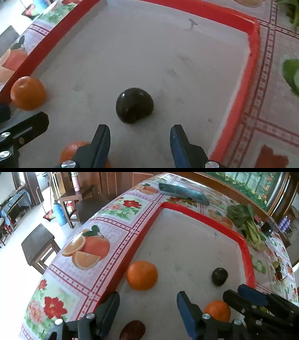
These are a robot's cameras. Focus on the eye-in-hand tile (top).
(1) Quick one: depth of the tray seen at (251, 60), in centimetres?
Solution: around 12.3 centimetres
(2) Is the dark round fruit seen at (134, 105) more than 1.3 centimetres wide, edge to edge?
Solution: yes
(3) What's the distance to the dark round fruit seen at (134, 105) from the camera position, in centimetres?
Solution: around 13.3 centimetres
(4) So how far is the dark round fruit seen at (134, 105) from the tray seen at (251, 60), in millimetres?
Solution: around 94 millimetres
